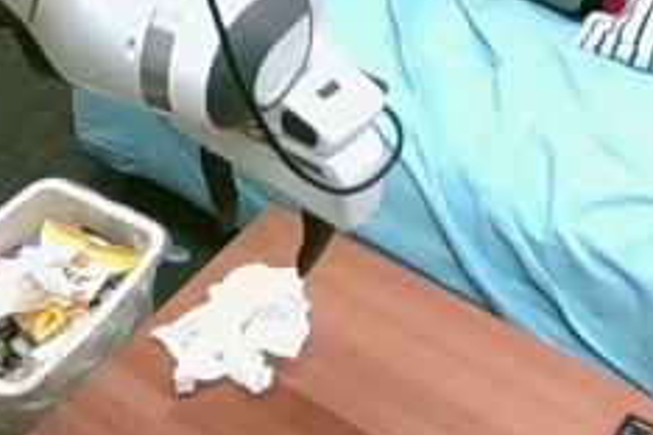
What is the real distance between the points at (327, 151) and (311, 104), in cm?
3.5
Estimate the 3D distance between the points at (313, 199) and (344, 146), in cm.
6.3
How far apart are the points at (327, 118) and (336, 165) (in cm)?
3.6
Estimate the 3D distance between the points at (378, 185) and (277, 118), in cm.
9.7
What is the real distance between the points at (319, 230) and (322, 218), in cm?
1.5
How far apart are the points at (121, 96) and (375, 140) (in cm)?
19.8
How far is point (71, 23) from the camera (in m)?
0.69
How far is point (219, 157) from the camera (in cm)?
91.1
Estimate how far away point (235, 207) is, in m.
0.95
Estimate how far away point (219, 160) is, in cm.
91.4
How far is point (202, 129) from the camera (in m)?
0.89
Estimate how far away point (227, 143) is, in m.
0.88
